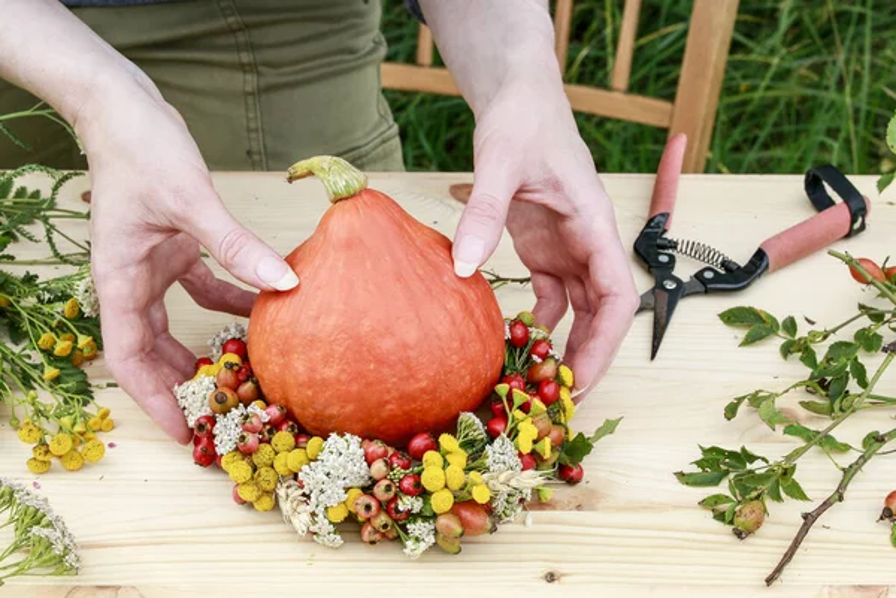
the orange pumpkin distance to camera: 61.3 cm
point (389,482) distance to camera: 60.4 cm
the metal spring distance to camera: 80.3 cm
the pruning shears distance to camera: 80.2 cm
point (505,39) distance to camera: 73.4 cm
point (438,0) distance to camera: 78.3 cm
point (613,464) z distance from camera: 67.4 cm
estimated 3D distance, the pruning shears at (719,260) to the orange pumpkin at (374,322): 26.2 cm
